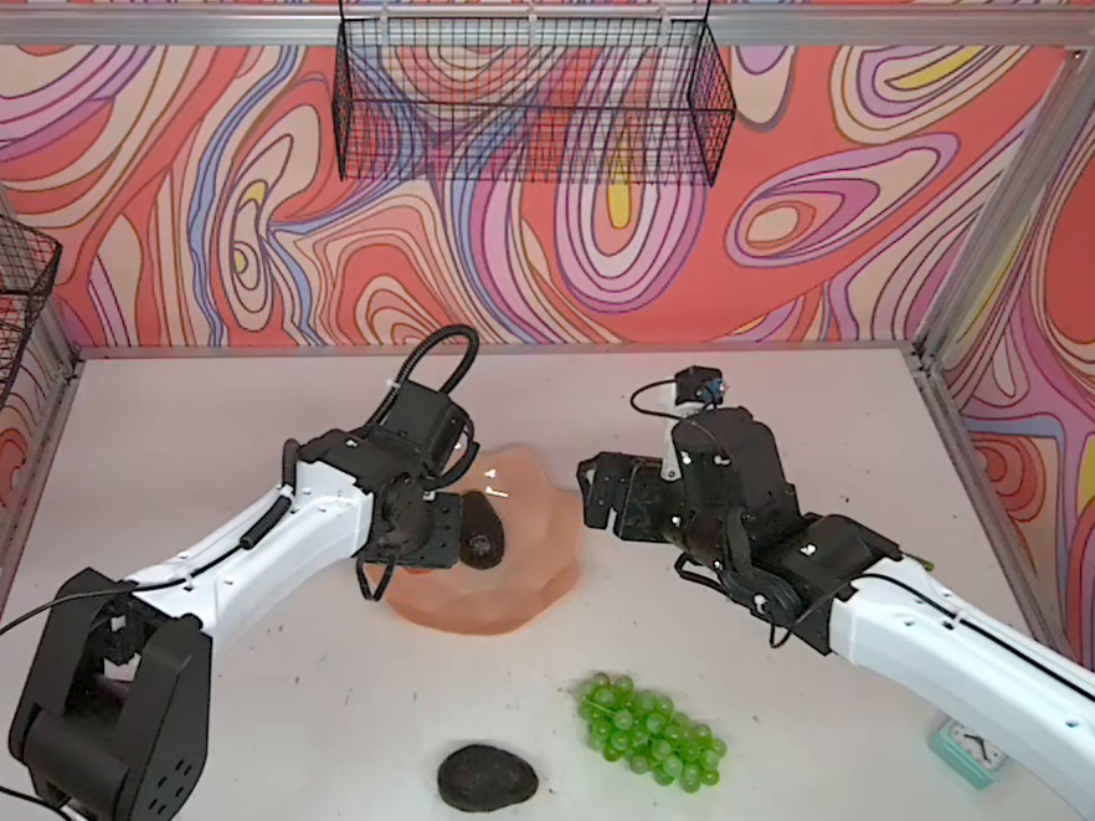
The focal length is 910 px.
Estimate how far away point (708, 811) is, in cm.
85.7
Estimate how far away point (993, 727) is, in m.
0.501
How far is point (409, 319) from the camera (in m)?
1.247
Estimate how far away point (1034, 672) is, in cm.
49.1
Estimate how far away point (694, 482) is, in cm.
64.2
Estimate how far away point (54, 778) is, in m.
0.504
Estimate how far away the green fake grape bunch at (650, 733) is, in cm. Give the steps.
Opposite edges: (576, 696), (724, 770)
Physical size ~ 14.9 cm
Size in the image = sqrt((724 - 576)**2 + (770 - 696)**2) = 165 px
Depth = focal length * physical size / size in the image = 910 * 14.9 / 165 = 82.2 cm
